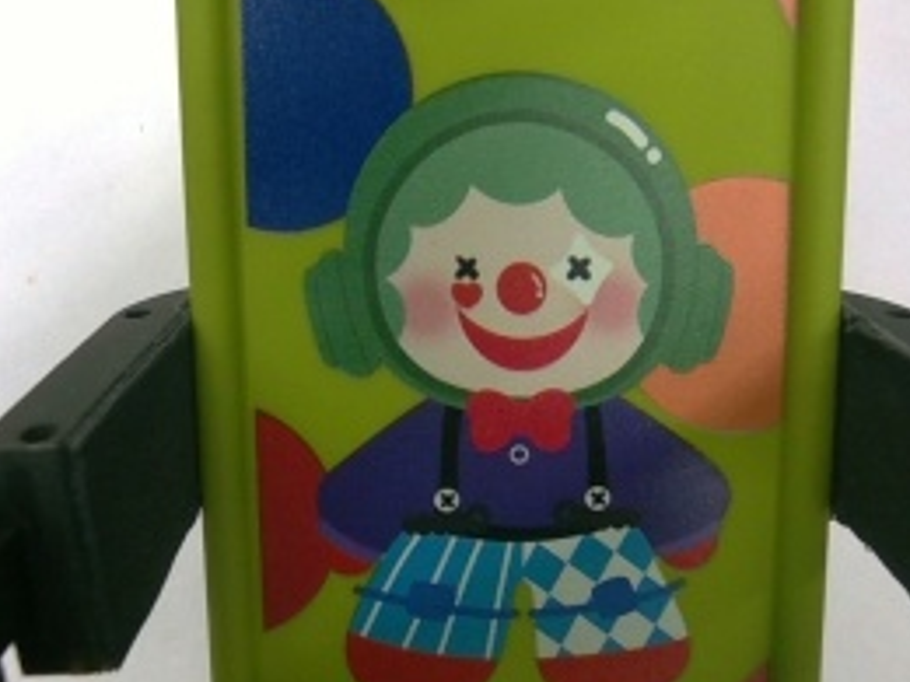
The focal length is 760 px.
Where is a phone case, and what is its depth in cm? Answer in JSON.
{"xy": [512, 43], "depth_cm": 7.6}
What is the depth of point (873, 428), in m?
0.076
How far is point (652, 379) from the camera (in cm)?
8.1
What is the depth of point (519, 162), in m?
0.078
